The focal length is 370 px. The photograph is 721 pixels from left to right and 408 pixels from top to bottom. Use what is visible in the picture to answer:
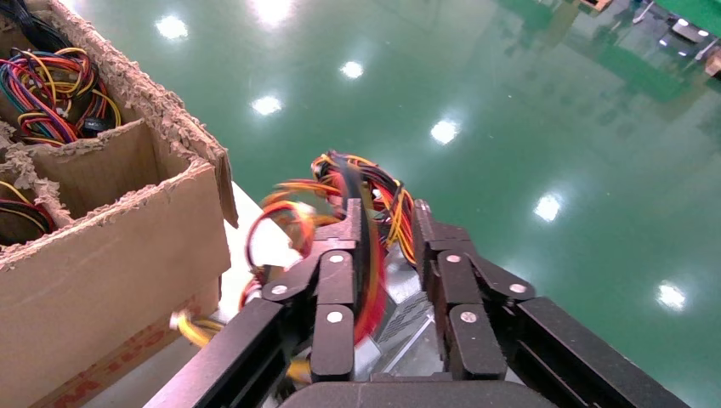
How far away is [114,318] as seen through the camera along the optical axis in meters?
0.28

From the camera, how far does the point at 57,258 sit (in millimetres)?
217

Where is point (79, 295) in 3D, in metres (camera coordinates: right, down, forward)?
(-0.187, 0.058, 0.243)

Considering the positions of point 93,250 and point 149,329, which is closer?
point 93,250

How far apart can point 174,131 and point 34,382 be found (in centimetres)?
20.5

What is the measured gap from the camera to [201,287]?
13.61 inches

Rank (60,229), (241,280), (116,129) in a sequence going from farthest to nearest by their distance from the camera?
(241,280), (116,129), (60,229)

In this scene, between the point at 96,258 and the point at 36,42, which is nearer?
the point at 96,258

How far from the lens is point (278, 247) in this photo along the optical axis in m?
0.48

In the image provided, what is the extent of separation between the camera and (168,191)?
10.07 inches

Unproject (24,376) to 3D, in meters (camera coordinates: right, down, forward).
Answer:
(-0.228, 0.114, 0.248)

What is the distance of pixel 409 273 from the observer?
0.30 m

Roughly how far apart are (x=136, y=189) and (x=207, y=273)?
103mm

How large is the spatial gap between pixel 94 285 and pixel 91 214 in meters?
0.05

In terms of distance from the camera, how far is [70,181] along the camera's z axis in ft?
0.96

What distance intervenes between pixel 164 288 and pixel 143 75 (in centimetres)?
18.2

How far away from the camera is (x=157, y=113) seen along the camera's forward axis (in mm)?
309
